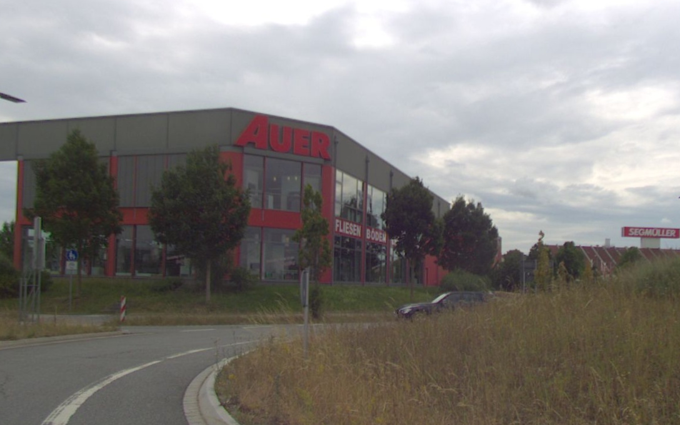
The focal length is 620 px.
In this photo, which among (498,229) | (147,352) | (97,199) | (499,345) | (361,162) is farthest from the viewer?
(498,229)

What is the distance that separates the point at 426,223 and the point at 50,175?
2156 centimetres

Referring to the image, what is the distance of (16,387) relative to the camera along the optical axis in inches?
349

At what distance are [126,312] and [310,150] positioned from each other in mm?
16706

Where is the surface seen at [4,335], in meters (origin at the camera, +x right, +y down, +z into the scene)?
(-8.65, 3.12, 16.68)

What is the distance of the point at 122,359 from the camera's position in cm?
1234

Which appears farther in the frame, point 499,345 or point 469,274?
point 469,274

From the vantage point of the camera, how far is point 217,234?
31.2 m

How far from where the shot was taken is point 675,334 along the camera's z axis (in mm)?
6499

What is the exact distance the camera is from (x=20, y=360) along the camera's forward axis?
1250 cm

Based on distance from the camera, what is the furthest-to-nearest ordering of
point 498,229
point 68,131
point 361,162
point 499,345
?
1. point 498,229
2. point 361,162
3. point 68,131
4. point 499,345

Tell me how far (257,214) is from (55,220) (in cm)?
1146

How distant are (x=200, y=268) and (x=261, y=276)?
4906 mm

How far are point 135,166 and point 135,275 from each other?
23.0ft

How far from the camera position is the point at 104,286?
39.0 m

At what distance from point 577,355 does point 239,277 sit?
3068 cm

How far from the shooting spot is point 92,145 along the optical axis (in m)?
36.0

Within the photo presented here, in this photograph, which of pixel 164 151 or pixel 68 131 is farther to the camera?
pixel 68 131

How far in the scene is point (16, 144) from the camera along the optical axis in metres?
46.8

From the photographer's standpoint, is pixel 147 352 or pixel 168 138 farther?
pixel 168 138

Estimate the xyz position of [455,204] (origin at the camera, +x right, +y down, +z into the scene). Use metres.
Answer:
(11.13, -0.72, 59.28)

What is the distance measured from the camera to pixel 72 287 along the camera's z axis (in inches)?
1501

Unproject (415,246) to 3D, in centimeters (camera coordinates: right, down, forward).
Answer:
(493, 215, 4007)
